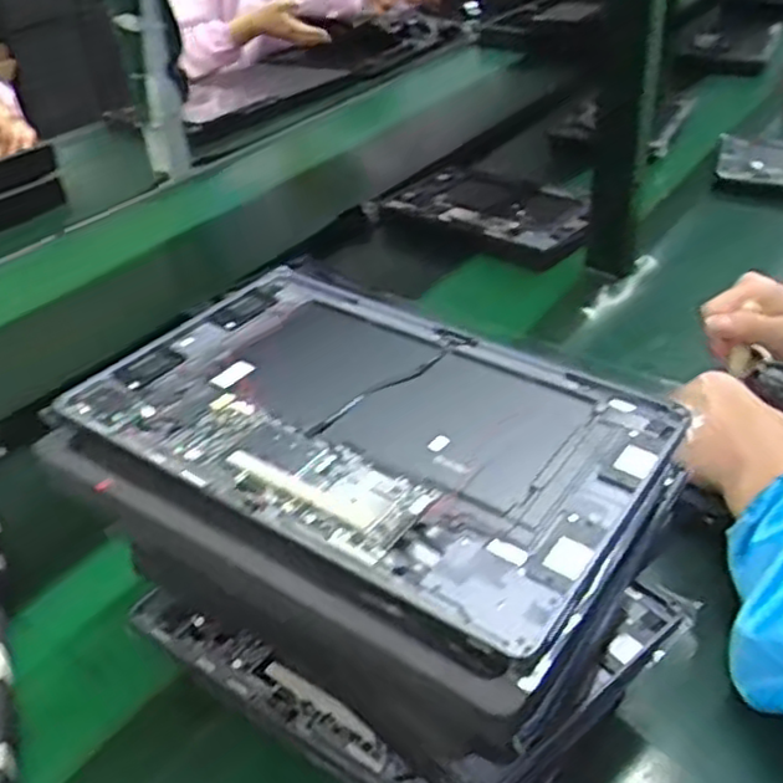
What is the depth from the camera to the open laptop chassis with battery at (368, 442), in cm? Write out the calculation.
Opposite edges: (127, 357), (593, 594)
True span across the view: about 24.9 cm
Span in pixels = sqrt((593 - 127)^2 + (594 - 357)^2) = 523 px
Focal length: about 840 px
Depth = focal length * true span / span in pixels = 840 * 24.9 / 523 = 40.0 cm
